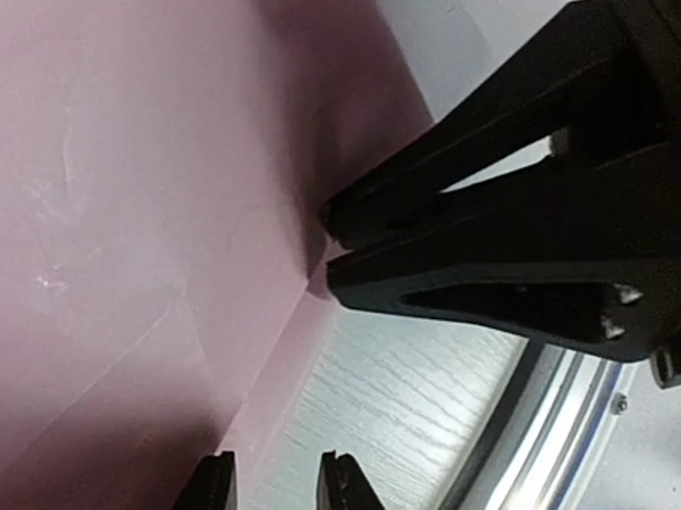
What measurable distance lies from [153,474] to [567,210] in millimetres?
101

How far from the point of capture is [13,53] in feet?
0.263

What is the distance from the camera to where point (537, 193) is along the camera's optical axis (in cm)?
9.2

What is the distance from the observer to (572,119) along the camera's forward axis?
0.106m

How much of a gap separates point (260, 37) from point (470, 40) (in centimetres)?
8.3

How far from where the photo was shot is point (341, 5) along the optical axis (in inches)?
5.18

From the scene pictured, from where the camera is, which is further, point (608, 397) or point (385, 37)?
point (608, 397)

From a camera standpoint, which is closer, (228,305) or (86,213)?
(86,213)

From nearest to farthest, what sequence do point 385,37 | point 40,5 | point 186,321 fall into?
1. point 40,5
2. point 186,321
3. point 385,37

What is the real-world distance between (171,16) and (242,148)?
0.108 feet

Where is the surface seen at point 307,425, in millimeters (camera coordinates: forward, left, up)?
(142, 8, -46)

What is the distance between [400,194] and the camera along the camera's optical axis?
0.395ft

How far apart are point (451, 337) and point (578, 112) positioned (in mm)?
93

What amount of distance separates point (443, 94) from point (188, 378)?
0.111 meters

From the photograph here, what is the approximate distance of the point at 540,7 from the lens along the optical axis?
0.195 m

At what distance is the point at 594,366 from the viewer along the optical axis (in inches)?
8.98

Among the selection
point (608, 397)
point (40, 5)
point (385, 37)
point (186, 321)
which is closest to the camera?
point (40, 5)

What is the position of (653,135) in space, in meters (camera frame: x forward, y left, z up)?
(0.094, -0.062, 0.022)

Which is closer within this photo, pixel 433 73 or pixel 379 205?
pixel 379 205

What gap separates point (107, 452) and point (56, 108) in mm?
71

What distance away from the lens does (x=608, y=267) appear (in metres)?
0.083

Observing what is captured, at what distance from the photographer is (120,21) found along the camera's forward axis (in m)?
0.093

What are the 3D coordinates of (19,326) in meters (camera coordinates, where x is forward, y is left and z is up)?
(0.088, 0.059, -0.015)
